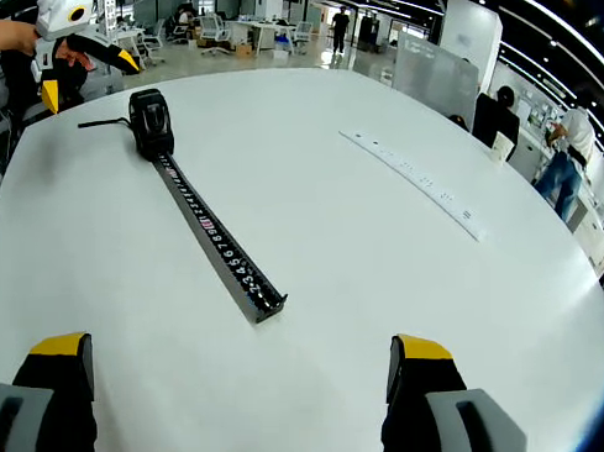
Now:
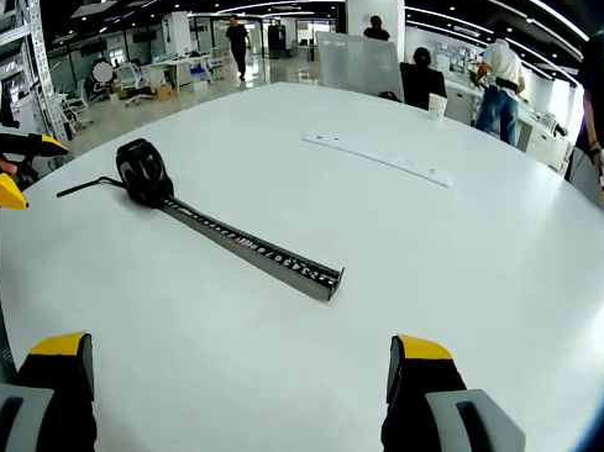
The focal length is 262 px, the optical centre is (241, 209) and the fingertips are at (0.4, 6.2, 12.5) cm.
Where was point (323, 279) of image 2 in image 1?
[261, 297]
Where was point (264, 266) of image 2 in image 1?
[212, 257]
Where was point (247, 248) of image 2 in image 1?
[204, 231]
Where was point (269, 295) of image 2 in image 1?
[206, 293]
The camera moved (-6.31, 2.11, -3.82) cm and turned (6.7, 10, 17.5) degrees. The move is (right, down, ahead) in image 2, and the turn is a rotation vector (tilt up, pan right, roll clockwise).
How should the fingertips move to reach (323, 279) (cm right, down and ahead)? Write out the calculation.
Same point in image 1: (261, 297)
Lens distortion: small
Without the rotation = (261, 297) rotated by (-6.7, -10, -17.5) degrees = (247, 328)
Disparity in x = 247 - 323 = -76 px
Pixels from centre = 247 - 241 = 6 px
Depth = (focal length * move right - pixels from centre * move ahead) / disparity = (262 * (-6.31) - 6 * (-3.82)) / (-76) = (-1653.22 - (-22.92)) / (-76) = -1630.3 / (-76) = 21.5 cm
Right of the camera ~ 7.1 cm
Down from the camera ~ 6.0 cm
From the fingertips = (right, down, depth) - fingertips = (7.1, 6.0, 21.5) - (0.4, 6.2, 12.5) = (6.7, -0.2, 9.0) cm
Between the fingers? no
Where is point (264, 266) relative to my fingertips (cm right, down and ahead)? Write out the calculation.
Same point in image 1: (212, 257)
Lens distortion: small
Without the rotation = (212, 257) rotated by (-6.7, -10, -17.5) degrees = (185, 305)
Disparity in x = 185 - 264 = -79 px
Pixels from centre = 185 - 241 = -56 px
Depth = (focal length * move right - pixels from centre * move ahead) / disparity = (262 * (-6.31) - (-56) * (-3.82)) / (-79) = (-1653.22 - 213.92) / (-79) = -1867.14 / (-79) = 23.6 cm
Right of the camera = (x - centre x) * depth / focal length = (264 - 241) * 23.6 / 262 = 2.1 cm
Down from the camera = (y - centre y) * depth / focal length = (266 - 209) * 23.6 / 262 = 5.1 cm
From the fingertips = (right, down, depth) - fingertips = (2.1, 5.1, 23.6) - (0.4, 6.2, 12.5) = (1.7, -1.1, 11.1) cm
Between the fingers? no
